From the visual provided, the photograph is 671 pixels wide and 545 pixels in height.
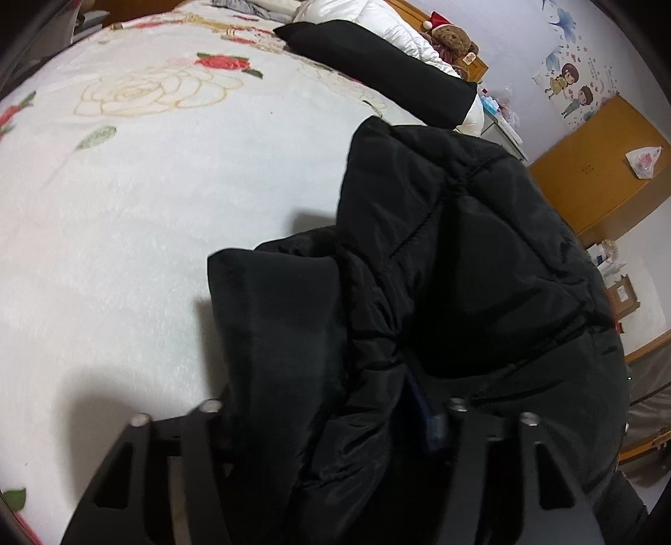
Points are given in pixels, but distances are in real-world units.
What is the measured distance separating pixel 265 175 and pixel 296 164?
0.036 meters

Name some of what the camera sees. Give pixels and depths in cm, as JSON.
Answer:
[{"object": "dark pillow", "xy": [377, 67], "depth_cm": 43.5}, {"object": "black padded jacket", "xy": [469, 268], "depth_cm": 9.8}, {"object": "bed", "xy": [125, 234], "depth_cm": 10.0}]

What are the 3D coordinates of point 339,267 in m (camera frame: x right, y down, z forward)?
(0.003, -0.007, 0.094)

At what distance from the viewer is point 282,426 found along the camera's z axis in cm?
7.0

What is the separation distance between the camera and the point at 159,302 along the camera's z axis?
9.8 cm

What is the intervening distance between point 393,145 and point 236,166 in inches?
4.52

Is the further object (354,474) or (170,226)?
(170,226)

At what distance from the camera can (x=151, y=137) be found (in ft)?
0.434

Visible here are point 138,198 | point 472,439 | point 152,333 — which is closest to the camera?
point 472,439

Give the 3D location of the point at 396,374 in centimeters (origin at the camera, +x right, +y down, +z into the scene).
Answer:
(2.4, 3.1, 8.7)

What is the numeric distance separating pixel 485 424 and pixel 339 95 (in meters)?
0.450

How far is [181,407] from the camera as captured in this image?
0.083m

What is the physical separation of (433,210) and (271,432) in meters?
0.103

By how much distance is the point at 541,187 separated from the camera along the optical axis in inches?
57.71

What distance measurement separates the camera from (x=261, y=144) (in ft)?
0.598

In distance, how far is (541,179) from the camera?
4.806 ft

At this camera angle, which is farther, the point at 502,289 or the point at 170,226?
the point at 170,226

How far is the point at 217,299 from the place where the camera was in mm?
86
